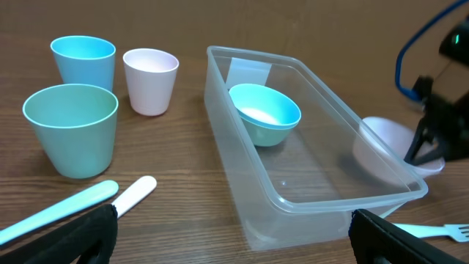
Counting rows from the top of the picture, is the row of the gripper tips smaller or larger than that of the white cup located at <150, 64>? Larger
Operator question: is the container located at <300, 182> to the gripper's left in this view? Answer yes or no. No
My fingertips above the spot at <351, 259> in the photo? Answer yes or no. Yes
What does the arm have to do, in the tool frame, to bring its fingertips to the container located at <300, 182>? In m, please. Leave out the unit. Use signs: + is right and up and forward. (0.095, -0.144, 0.208)
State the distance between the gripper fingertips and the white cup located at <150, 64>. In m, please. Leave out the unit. 0.336
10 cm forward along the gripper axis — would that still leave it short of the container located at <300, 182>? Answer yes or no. Yes
